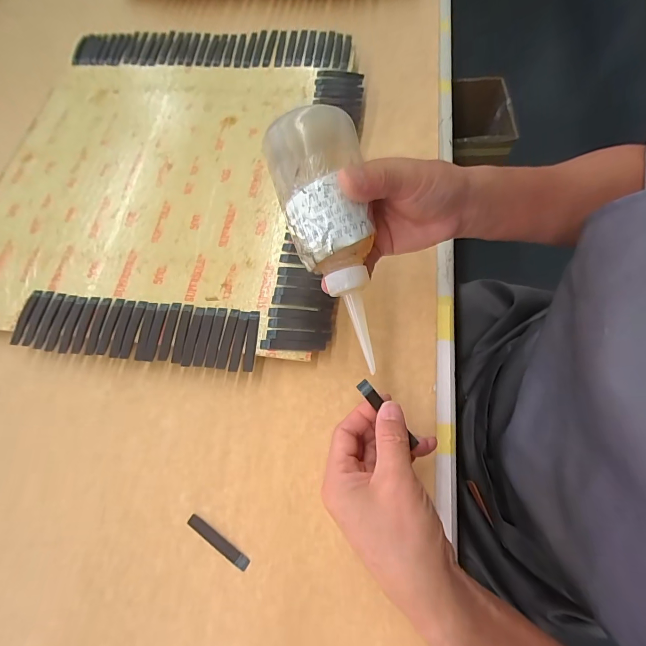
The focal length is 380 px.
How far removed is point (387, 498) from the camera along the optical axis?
225 millimetres

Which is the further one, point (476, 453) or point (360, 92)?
point (360, 92)

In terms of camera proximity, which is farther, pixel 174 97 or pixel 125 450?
pixel 174 97

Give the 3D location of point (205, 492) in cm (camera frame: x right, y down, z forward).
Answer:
(-10.0, 14.4, 32.1)

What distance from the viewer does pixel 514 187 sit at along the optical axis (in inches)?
11.65

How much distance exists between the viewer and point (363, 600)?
284 millimetres

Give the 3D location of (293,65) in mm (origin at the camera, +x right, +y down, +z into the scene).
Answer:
(-39, -333, 488)

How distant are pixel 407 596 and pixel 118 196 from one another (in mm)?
456

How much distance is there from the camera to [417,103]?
47.4 centimetres

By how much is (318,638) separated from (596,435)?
9.54 inches

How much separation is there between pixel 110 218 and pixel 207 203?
108mm

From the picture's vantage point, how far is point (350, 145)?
0.816 feet

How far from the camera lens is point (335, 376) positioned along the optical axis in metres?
0.351

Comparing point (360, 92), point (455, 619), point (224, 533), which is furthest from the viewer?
point (360, 92)

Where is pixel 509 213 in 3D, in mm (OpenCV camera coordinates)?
(149, -87, 303)

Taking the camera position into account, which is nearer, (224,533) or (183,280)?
(224,533)

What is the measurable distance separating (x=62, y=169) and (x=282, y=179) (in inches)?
13.86

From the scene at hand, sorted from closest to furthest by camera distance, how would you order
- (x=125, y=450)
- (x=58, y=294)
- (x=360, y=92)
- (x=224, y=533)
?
(x=224, y=533), (x=125, y=450), (x=58, y=294), (x=360, y=92)

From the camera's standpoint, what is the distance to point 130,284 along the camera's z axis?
38.0 centimetres

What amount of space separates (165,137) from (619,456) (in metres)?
0.522

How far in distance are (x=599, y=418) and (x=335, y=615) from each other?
233 millimetres

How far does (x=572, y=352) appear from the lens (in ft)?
0.869

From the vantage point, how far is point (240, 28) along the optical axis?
628 millimetres
